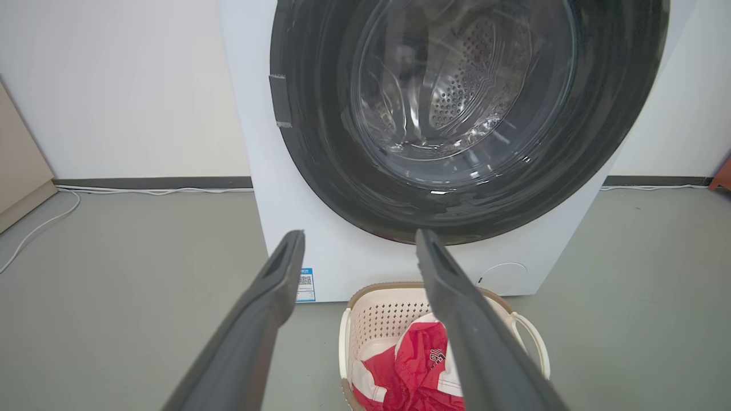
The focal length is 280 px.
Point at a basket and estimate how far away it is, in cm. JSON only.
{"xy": [386, 304], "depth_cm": 54.6}
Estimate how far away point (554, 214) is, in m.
0.518
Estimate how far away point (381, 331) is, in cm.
57.1
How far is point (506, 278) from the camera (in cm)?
61.5
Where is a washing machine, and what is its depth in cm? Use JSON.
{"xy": [437, 112], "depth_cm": 42.1}
